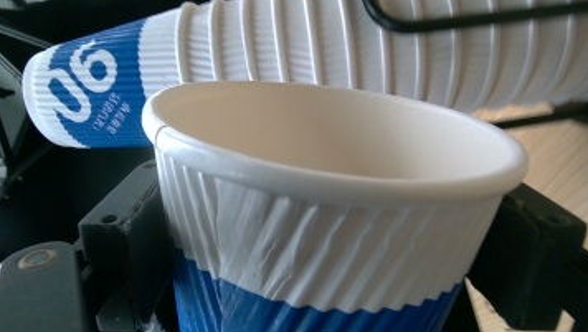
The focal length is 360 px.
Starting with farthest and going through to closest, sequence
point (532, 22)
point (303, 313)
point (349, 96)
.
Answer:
point (532, 22) → point (349, 96) → point (303, 313)

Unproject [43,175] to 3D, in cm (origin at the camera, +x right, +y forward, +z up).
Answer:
(-93.2, 130.0, -3.7)

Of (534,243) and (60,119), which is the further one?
(60,119)

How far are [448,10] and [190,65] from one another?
115 millimetres

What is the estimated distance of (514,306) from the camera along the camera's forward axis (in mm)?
70

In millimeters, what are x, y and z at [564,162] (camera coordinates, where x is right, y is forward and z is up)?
(175, 237, 2)

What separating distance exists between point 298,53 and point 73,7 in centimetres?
132.4

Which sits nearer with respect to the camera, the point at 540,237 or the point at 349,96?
the point at 540,237

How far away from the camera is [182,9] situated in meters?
0.172

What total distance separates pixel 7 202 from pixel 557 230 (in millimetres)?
1548

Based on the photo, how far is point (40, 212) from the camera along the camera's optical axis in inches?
49.69

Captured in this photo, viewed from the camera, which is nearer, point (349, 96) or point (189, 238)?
point (189, 238)

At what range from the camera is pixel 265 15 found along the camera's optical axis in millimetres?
162

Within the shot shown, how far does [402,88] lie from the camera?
0.540ft

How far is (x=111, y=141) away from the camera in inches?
7.50

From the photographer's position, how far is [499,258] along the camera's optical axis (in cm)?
7.4

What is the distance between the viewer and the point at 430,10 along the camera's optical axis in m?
0.153

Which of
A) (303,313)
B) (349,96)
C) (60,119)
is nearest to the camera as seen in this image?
(303,313)

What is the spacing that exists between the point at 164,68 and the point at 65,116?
63mm

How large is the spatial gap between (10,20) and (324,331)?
61.08 inches

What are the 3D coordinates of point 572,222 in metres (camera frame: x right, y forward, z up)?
(0.049, 0.064, -0.010)

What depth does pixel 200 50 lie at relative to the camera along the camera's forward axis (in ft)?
0.531

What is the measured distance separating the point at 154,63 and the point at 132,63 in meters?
0.012
